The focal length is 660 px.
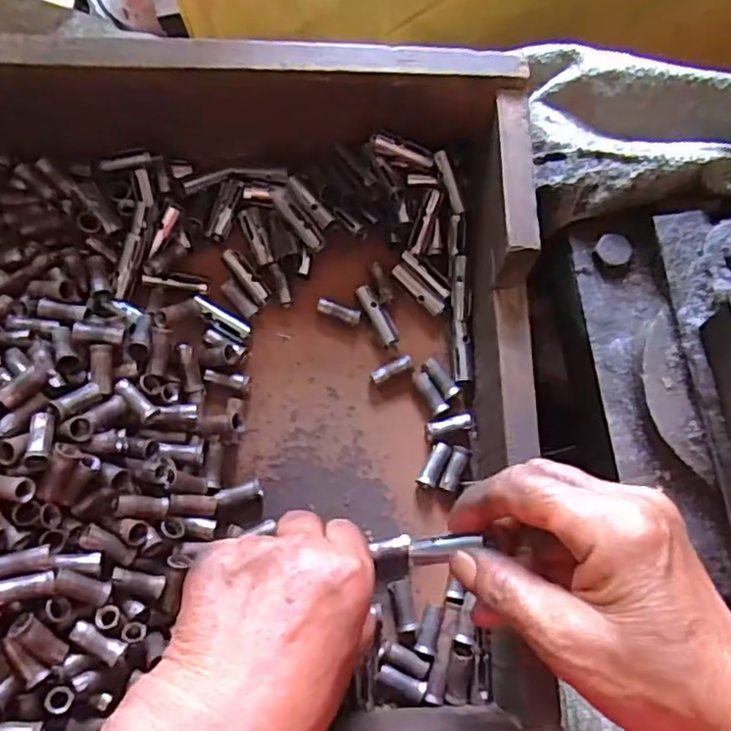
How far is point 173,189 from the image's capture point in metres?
0.378

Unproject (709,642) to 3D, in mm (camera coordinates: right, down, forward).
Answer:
(114, 92, 219)

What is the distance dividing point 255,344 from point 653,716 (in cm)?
25.6

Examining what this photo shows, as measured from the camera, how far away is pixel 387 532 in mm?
355

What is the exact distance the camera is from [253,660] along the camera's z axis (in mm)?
245

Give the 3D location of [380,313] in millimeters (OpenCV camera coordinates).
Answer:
(9, -30, 375)

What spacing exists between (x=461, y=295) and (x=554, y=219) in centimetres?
6.5

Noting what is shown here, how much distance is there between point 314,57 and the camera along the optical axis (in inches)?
12.85

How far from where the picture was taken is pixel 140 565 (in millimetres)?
315

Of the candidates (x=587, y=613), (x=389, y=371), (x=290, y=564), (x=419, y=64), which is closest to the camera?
(x=587, y=613)

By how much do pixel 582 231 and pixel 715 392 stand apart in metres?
0.108

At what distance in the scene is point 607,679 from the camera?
22.1cm

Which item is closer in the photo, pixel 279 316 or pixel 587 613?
pixel 587 613

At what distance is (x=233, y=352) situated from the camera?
1.179ft

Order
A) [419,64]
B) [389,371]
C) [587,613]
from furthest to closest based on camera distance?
[389,371] > [419,64] > [587,613]

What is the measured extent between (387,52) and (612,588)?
10.36 inches

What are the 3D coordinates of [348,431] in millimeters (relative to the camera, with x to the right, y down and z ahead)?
(-10, 37, 368)

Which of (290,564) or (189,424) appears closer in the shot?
(290,564)

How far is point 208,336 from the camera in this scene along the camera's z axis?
1.195 ft

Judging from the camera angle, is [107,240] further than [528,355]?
Yes

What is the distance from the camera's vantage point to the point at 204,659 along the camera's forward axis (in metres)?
0.247

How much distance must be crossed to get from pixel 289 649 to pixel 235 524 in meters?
0.107

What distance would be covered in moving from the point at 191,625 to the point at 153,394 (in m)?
0.125
